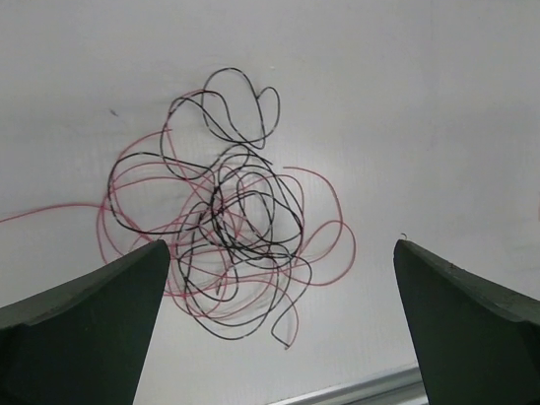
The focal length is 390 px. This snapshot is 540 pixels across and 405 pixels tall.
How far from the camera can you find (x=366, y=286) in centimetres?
38.2

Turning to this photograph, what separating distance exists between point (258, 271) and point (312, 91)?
170 millimetres

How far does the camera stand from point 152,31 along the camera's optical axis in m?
0.304

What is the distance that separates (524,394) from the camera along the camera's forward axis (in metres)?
0.067

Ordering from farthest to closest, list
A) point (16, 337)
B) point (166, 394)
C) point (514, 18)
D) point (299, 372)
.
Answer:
point (514, 18)
point (299, 372)
point (166, 394)
point (16, 337)

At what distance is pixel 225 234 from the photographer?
33.5 cm

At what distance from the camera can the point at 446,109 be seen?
39.3 centimetres

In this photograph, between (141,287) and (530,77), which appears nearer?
(141,287)

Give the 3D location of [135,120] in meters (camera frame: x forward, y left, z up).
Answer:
(0.305, 0.108, 0.064)

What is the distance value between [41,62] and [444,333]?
1.030 feet

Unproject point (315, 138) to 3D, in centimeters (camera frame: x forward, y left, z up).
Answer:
(35.3, -4.0, 5.8)

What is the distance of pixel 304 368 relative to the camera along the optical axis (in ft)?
1.214

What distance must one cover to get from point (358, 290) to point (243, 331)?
11.9 cm

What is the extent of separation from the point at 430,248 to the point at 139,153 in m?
0.302

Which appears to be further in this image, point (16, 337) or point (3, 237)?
point (3, 237)

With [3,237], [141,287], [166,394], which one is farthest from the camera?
[166,394]

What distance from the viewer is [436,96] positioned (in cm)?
38.8

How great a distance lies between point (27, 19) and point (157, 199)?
158mm

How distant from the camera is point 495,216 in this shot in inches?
16.55

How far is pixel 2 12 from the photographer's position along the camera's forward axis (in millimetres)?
274

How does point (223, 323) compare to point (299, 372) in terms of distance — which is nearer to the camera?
point (223, 323)

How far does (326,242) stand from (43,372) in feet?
1.003

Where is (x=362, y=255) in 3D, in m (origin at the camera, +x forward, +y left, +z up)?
(0.378, -0.089, -0.053)
